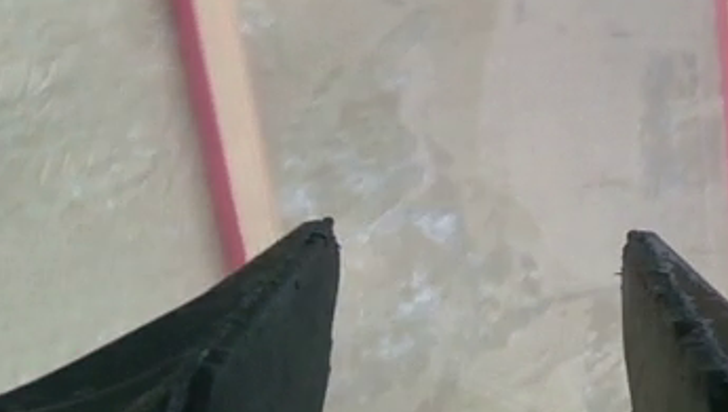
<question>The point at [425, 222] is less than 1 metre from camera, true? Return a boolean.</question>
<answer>true</answer>
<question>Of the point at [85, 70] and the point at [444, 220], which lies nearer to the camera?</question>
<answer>The point at [85, 70] is closer.</answer>
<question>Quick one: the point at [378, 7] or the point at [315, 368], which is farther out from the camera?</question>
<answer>The point at [378, 7] is the farther one.</answer>
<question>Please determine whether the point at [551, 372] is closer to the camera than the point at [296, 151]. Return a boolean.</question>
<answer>false</answer>
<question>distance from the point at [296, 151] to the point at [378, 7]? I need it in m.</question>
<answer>Approximately 0.069 metres.</answer>
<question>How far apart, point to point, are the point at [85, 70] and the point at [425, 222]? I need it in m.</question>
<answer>Close to 0.159 metres.</answer>
